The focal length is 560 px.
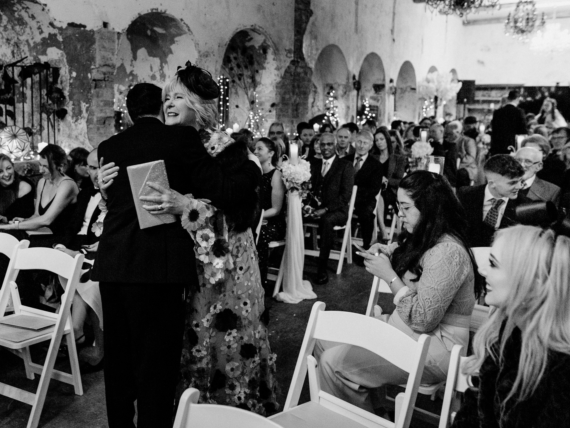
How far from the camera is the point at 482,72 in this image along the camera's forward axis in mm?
19496

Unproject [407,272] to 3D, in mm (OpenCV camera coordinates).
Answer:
(531, 252, 2438)

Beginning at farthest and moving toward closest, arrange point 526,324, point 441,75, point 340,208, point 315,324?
1. point 441,75
2. point 340,208
3. point 315,324
4. point 526,324

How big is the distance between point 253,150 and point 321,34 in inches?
266

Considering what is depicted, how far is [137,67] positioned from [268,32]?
97.9 inches

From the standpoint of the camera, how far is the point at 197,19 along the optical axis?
8042 millimetres

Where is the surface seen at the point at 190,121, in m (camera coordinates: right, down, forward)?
(-0.37, -0.36, 2.20)

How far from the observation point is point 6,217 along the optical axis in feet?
14.3

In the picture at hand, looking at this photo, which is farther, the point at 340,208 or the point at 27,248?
the point at 340,208

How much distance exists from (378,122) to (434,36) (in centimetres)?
493

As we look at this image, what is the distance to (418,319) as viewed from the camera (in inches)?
89.9

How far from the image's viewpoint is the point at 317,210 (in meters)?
5.59

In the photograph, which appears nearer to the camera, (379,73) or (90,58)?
(90,58)

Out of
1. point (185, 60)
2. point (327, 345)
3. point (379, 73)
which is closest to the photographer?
point (327, 345)

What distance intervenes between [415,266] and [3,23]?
18.9 feet

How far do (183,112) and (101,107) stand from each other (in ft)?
16.5

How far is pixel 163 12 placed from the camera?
7.42m

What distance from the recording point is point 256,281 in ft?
8.56

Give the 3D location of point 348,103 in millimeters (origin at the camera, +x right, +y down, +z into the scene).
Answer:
(1481, -2582, 13162)

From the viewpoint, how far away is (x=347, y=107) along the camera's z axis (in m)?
13.2

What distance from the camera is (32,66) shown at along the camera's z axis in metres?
6.15

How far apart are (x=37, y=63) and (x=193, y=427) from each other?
5.77 metres

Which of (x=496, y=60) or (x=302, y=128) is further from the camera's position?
(x=496, y=60)
